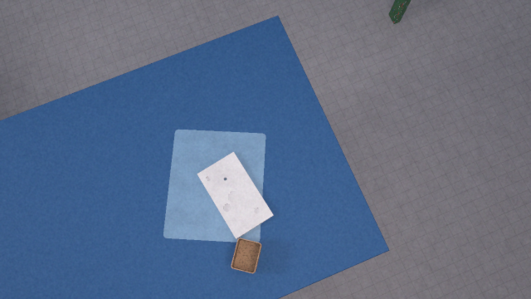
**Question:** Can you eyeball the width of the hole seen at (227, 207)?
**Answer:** 0.021 m

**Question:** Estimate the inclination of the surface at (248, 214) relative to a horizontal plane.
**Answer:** 0 degrees

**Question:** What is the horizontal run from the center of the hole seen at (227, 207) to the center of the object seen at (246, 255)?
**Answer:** 0.134 m

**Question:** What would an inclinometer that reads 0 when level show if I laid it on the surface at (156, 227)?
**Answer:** 0 degrees

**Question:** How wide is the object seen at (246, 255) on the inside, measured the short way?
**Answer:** 0.057 m

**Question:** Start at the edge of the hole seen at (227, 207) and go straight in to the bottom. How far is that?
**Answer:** 0.008 m

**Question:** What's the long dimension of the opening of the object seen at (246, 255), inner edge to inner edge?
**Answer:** 0.071 m

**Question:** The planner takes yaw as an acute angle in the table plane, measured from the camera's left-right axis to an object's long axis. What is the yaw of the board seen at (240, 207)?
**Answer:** 58 degrees

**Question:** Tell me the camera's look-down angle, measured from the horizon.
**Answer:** 75 degrees

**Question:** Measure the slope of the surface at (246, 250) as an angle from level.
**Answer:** 0 degrees

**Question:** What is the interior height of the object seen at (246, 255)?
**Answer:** 0.050 m

